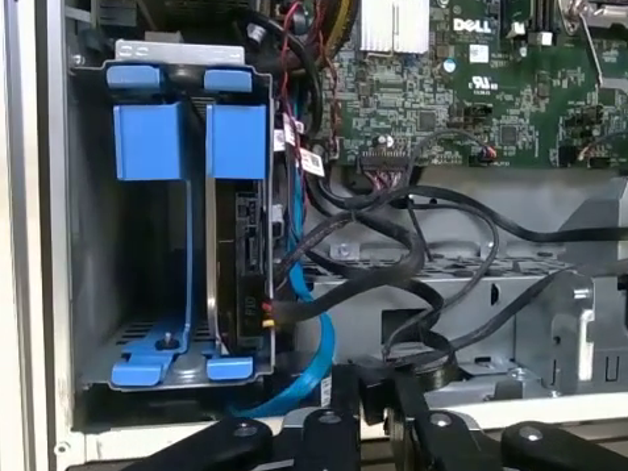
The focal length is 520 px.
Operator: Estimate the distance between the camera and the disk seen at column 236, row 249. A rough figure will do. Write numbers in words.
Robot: one hundred ninety-six millimetres
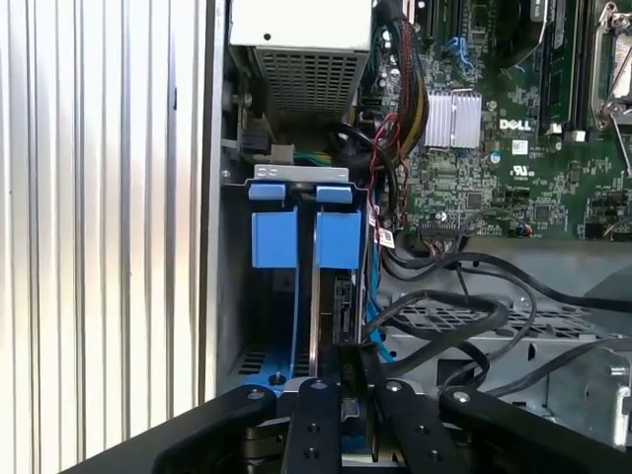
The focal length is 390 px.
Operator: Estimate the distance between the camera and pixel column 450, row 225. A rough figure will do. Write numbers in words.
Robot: three hundred twenty-three millimetres
